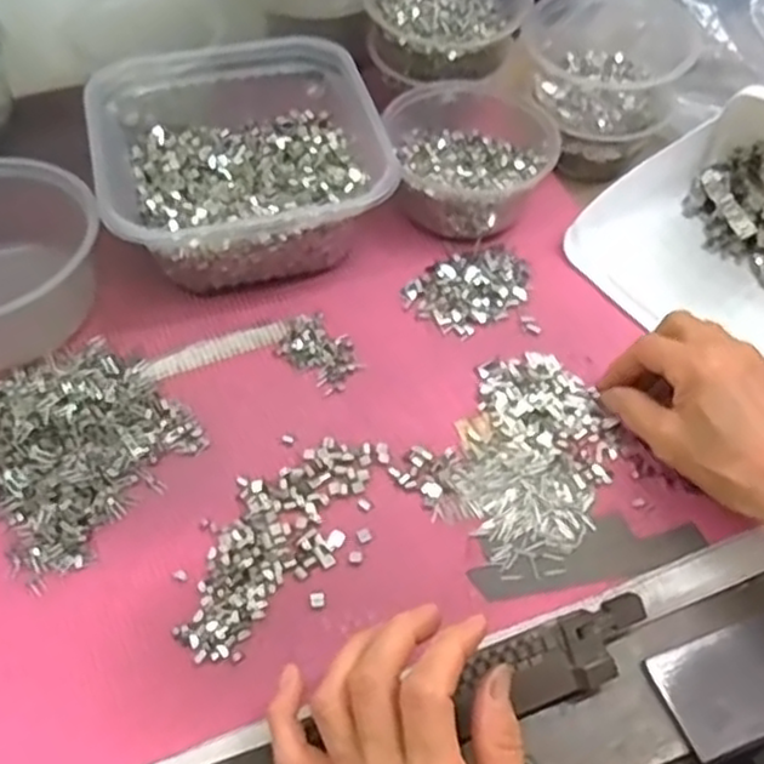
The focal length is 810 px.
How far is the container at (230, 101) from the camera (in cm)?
53.0
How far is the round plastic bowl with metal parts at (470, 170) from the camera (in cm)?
55.9
